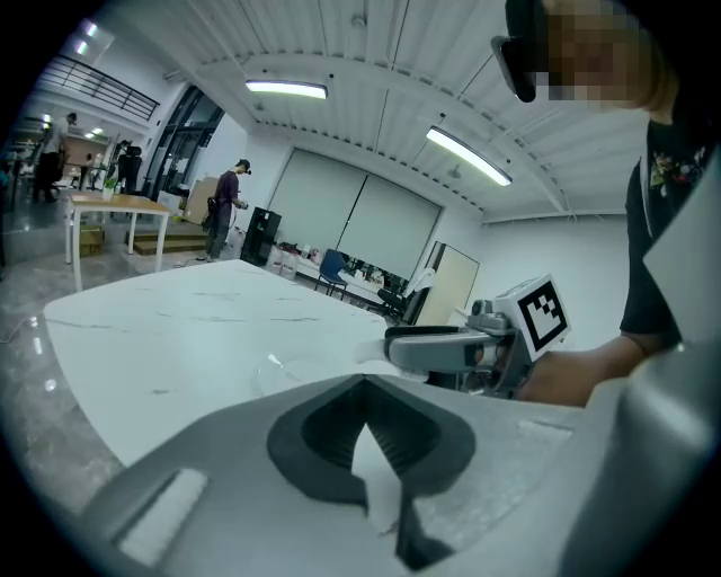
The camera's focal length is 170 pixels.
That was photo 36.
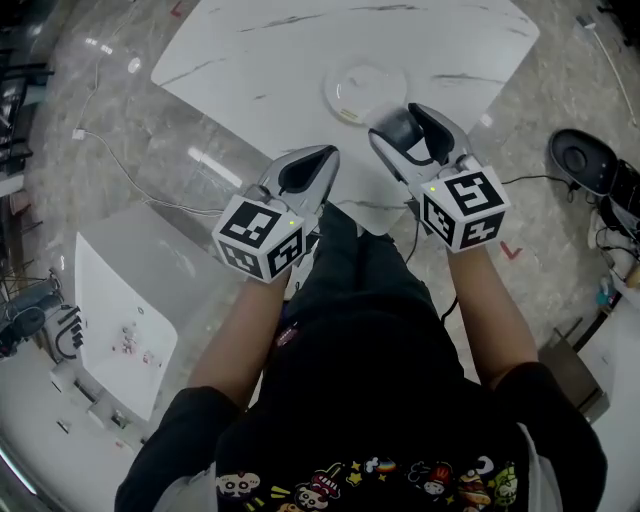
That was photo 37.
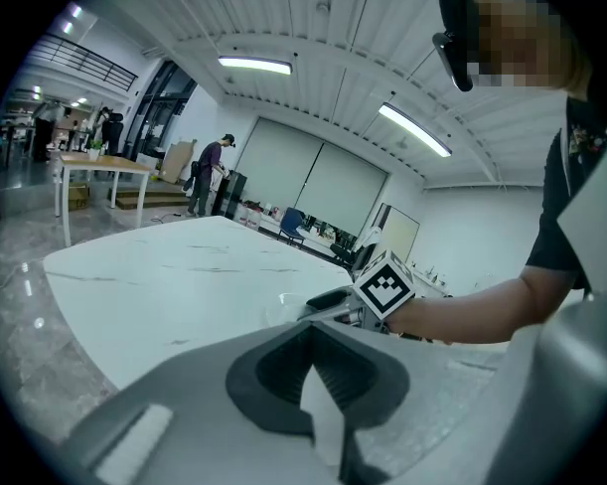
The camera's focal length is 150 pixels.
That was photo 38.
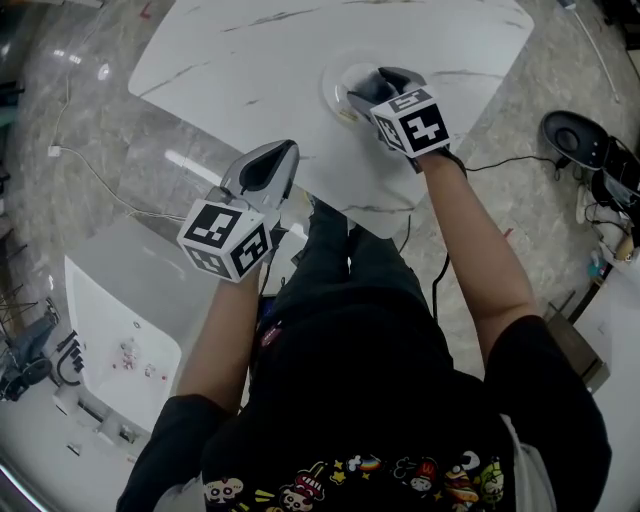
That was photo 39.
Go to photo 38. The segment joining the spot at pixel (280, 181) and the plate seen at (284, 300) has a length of 3.65 m.
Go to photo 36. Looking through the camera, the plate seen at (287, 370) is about 0.27 m away.
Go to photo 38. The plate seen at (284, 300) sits 0.33 m from the camera.
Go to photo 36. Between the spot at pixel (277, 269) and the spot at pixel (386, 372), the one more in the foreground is the spot at pixel (386, 372).
